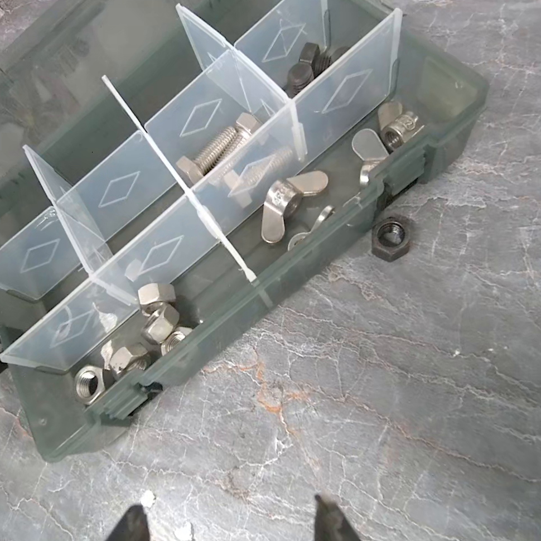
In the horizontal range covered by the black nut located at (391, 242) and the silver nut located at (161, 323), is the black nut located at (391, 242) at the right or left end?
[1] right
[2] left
1
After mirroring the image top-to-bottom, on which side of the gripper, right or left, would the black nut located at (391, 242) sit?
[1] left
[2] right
2
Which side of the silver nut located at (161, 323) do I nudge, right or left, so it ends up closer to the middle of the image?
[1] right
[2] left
2
